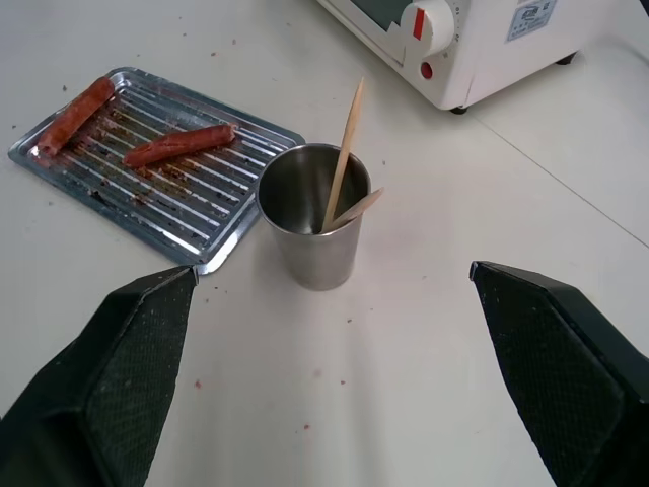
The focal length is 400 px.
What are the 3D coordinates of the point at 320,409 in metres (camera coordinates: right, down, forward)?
(0.002, 0.103, 0.247)

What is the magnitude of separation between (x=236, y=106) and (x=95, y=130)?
0.434ft

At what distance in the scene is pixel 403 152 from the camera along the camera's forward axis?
0.345 m

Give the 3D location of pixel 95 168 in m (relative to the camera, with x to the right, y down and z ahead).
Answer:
(-0.194, -0.065, 0.347)

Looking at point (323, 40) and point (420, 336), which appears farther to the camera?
point (323, 40)

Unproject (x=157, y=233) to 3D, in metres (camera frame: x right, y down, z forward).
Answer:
(-0.125, -0.007, 0.311)

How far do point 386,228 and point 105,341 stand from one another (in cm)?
25.9

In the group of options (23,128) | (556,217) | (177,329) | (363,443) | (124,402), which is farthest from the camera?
(23,128)

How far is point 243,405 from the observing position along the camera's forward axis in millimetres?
251

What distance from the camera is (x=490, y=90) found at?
323 mm

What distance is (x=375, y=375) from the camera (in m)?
0.255

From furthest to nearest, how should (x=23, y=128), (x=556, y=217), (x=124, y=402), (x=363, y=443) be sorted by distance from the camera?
(x=23, y=128), (x=556, y=217), (x=363, y=443), (x=124, y=402)

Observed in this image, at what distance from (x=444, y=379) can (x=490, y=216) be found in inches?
5.22

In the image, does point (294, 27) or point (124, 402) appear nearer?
point (124, 402)

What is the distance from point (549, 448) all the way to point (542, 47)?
1.111ft

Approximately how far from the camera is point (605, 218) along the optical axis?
11.87 inches

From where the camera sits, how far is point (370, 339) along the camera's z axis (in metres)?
0.267

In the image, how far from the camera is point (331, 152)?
23.8 cm

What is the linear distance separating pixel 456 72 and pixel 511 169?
9.5 centimetres

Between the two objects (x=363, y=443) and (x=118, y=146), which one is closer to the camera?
(x=363, y=443)

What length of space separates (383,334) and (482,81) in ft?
0.689

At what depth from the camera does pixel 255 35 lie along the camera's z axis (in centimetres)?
45.4

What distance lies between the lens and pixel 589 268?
282 mm
